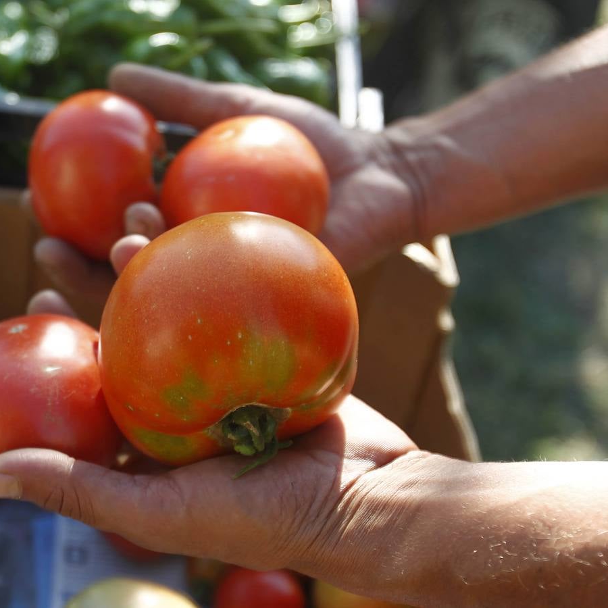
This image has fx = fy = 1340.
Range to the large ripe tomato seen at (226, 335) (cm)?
around 44.2 cm
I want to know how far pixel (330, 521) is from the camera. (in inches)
around 18.4 in
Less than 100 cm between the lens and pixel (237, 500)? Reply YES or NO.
YES
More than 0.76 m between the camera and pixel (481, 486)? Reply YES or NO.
NO
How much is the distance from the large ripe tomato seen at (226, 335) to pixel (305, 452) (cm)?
around 6.6 cm
